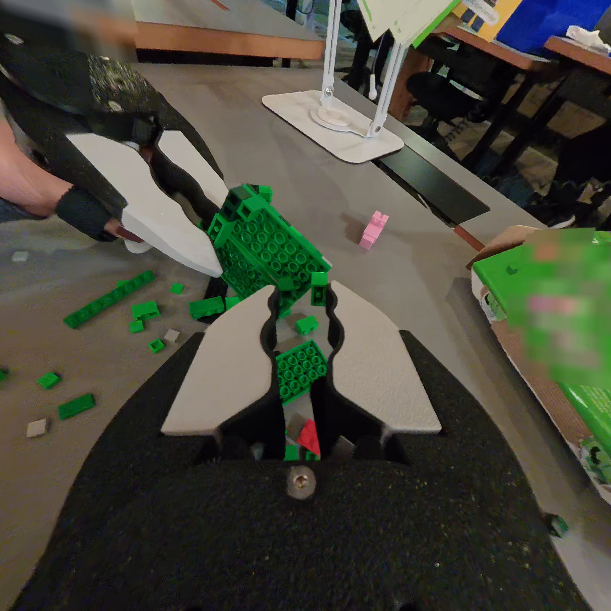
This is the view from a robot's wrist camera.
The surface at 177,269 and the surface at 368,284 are 7.0 inches apart.
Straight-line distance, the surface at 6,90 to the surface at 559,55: 75.1 inches.
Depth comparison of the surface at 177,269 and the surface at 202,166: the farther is the surface at 177,269.
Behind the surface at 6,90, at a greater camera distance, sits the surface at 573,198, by 54.9 inches.
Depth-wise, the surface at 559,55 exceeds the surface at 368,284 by 34.5 inches.
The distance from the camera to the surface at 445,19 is 10.1 inches.
